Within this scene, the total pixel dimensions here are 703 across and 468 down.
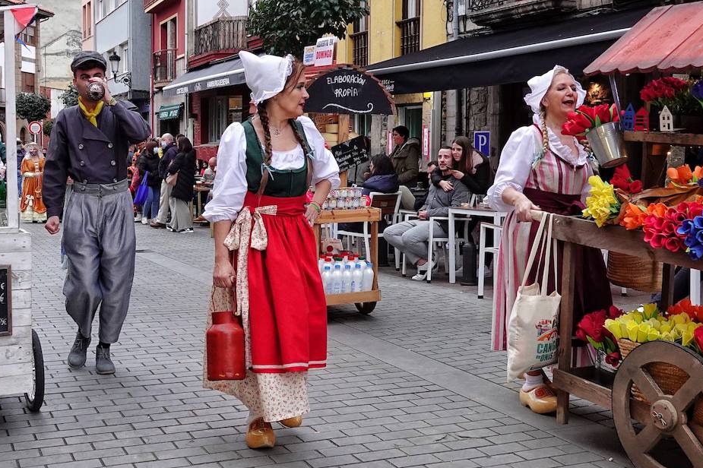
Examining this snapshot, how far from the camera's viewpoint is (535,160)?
492 cm

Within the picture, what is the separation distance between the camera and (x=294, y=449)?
4.46 m

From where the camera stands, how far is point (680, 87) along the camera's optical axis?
4.25m

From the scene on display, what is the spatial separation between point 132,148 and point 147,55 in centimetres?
1180

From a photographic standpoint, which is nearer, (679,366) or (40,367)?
(679,366)

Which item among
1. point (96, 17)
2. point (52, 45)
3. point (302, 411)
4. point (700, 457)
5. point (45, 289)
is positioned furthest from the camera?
point (52, 45)

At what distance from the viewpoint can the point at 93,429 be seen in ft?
15.4

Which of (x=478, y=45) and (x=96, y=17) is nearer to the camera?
(x=478, y=45)

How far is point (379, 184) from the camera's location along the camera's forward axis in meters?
11.0

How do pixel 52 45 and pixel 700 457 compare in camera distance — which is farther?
pixel 52 45

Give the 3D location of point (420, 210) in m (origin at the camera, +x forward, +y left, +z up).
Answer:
(10.27, -0.77, 0.26)

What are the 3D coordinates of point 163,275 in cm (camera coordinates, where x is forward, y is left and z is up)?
(1077, 219, -48)

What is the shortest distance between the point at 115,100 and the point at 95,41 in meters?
38.2

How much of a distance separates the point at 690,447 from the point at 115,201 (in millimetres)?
3576

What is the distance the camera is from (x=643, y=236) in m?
4.04

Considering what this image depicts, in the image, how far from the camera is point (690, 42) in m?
3.99

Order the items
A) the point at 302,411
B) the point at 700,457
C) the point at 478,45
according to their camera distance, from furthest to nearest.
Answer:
1. the point at 478,45
2. the point at 302,411
3. the point at 700,457

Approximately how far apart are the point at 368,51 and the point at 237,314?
1405cm

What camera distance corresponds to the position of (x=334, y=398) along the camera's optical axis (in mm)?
5372

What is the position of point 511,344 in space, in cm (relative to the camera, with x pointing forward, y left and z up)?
(471, -82, -57)

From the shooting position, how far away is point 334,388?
559cm

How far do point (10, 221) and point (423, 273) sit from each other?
20.8ft

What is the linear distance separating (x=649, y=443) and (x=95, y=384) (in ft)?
10.8
